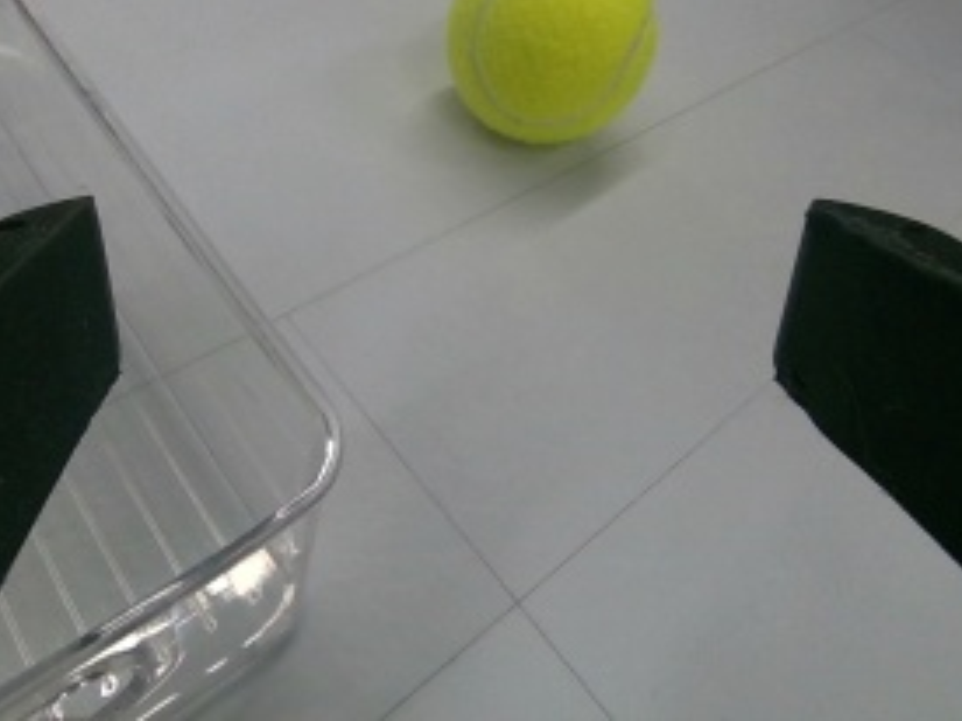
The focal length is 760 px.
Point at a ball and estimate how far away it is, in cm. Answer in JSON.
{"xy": [557, 29], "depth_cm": 21.5}
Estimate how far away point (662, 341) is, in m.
0.218
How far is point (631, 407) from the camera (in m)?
0.202
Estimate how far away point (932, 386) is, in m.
0.073
